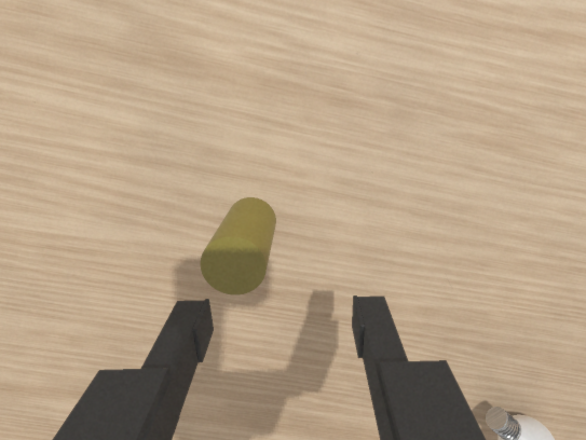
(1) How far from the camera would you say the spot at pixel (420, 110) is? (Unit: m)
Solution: 0.186 m
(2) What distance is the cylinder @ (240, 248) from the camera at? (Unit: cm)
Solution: 15.3 cm
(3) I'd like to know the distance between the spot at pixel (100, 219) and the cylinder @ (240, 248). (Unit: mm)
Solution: 112 mm
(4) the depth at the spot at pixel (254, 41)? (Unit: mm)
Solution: 178 mm
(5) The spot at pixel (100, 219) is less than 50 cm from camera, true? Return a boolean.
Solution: True
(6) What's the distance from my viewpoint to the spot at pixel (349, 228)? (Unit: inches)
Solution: 8.3 in
